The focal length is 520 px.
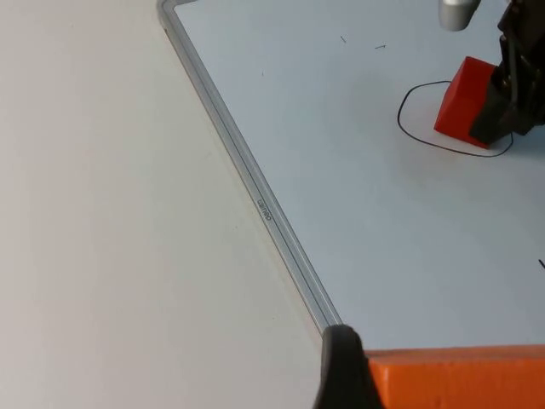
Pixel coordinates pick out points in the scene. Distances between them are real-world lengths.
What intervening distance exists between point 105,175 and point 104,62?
14.1 centimetres

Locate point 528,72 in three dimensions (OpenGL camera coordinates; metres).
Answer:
(0.183, 0.102, -0.380)

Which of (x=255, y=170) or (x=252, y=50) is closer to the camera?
(x=255, y=170)

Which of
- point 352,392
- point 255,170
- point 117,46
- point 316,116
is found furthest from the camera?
point 117,46

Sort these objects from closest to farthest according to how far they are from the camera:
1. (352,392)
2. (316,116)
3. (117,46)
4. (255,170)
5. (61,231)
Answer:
(352,392)
(61,231)
(255,170)
(316,116)
(117,46)

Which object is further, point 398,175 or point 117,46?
point 117,46

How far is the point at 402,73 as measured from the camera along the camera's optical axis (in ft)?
1.73

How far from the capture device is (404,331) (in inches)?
15.10

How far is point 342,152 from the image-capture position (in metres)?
0.47

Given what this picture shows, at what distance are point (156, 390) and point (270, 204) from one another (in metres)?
0.17

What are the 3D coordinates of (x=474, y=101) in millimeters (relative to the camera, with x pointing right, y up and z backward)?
(166, 93, -437)

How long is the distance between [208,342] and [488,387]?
304 millimetres

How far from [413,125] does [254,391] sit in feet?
0.93

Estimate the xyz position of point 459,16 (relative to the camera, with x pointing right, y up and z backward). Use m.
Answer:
(0.123, 0.132, -0.352)

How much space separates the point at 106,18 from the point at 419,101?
337 mm

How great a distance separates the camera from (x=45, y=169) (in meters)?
0.45

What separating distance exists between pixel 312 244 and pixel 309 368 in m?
0.10

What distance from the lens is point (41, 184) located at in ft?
1.44

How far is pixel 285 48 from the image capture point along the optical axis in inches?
21.21

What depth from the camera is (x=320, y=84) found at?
1.684ft

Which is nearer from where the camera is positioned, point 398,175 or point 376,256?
point 376,256

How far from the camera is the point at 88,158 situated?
457 millimetres

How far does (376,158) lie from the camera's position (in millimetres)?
468
